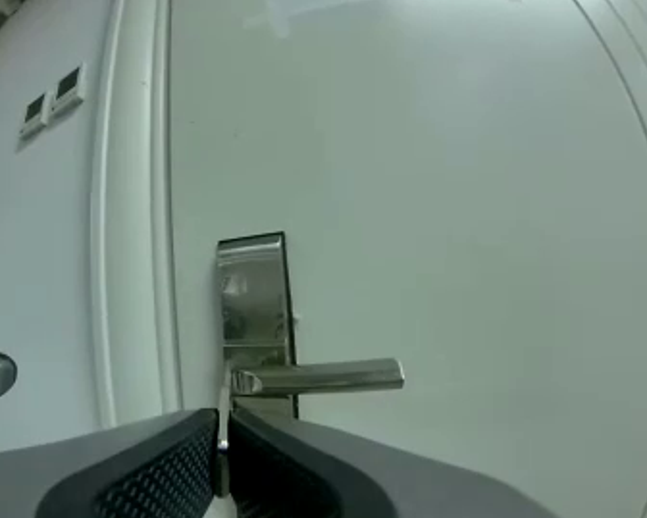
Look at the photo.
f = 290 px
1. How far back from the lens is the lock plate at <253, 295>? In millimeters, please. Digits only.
260
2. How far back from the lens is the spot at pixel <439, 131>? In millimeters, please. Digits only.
270
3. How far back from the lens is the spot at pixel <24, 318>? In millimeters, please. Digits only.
299
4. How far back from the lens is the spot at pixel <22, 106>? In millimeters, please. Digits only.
362
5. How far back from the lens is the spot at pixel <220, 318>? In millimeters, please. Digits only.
269
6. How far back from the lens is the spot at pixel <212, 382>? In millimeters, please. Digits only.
263
